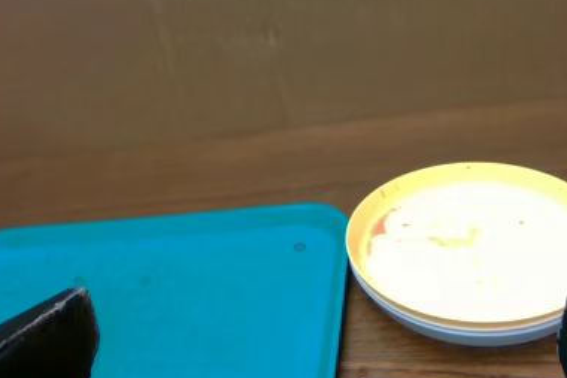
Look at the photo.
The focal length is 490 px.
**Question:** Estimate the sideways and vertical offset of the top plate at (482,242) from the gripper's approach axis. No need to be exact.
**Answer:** Right: 12 cm, then down: 15 cm.

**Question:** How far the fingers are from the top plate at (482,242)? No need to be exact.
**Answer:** 30 cm.

